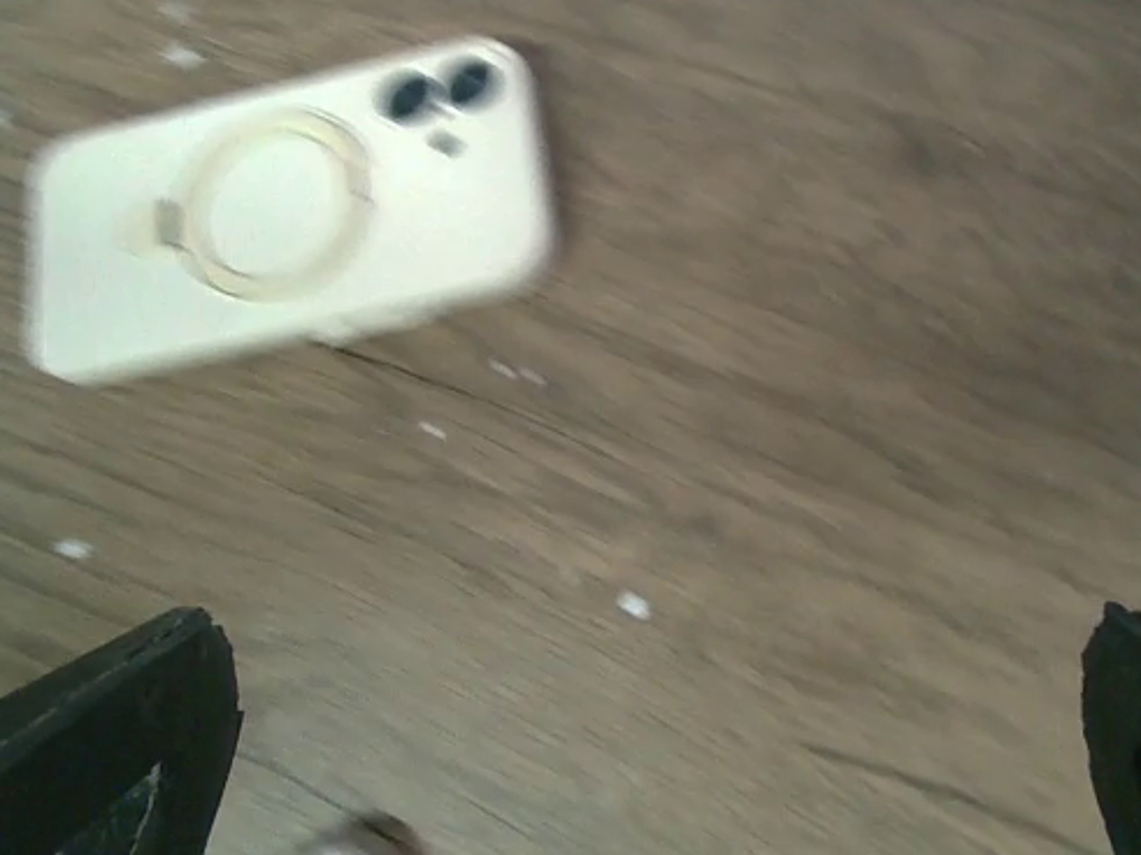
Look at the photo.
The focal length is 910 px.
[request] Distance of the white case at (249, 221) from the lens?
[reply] approximately 25.2 cm
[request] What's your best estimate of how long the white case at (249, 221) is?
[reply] approximately 15.3 cm
